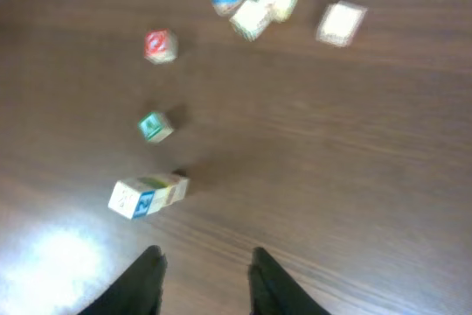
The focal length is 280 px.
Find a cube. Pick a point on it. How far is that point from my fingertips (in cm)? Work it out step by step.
Where the fingertips would meet: pixel (204, 260), depth ≈ 9.5 cm
Cube: pixel (161, 42), depth ≈ 37.7 cm
Ahead = object depth - fingertip depth = 37.7 - 9.5 = 28.2 cm
Right of the fingertips ≈ -5.8 cm
Down from the fingertips ≈ -18.7 cm
Straight-line distance = √(ahead² + right² + down²) = √(28.2² + (-5.8)² + (-18.7)²) = 34.3 cm
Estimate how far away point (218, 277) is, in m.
0.374
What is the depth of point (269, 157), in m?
0.356
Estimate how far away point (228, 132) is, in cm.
37.4
